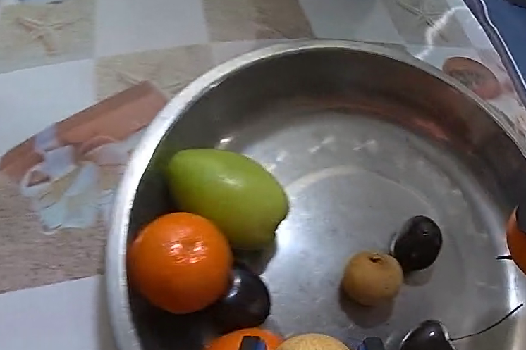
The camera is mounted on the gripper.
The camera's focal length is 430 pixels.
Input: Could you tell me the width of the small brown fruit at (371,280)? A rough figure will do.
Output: Probably around 3cm.
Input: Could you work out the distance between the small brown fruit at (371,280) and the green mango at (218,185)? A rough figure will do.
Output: I get 8cm.
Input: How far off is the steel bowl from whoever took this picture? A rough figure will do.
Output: It's roughly 24cm from the lens.
